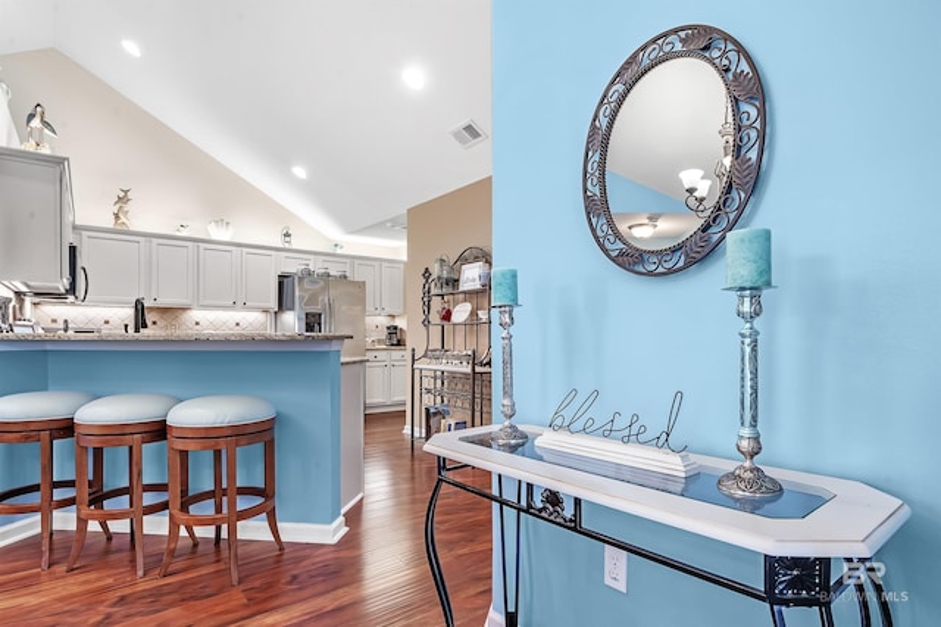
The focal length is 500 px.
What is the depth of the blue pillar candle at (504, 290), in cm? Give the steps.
Endpoints: (504, 268), (504, 307)
Real span ≈ 12.2 cm
Apparent span = 307 - 268 = 39 px
Depth = focal length * real span / apparent span = 500 * 12.2 / 39 = 156.4 cm
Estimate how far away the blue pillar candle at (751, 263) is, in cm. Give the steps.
Endpoints: (748, 227), (748, 289)
Real span ≈ 11.9 cm
Apparent span = 289 - 227 = 62 px
Depth = focal length * real span / apparent span = 500 * 11.9 / 62 = 96.0 cm
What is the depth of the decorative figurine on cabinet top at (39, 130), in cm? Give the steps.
Endpoints: (40, 103), (38, 151)
Real span ≈ 33.5 cm
Apparent span = sqrt((40 - 38)^2 + (151 - 103)^2) = 48 px
Depth = focal length * real span / apparent span = 500 * 33.5 / 48 = 349.0 cm
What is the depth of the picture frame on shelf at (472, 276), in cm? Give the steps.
Endpoints: (459, 276), (489, 276)
Real span ≈ 28.6 cm
Apparent span = 489 - 459 = 30 px
Depth = focal length * real span / apparent span = 500 * 28.6 / 30 = 476.7 cm
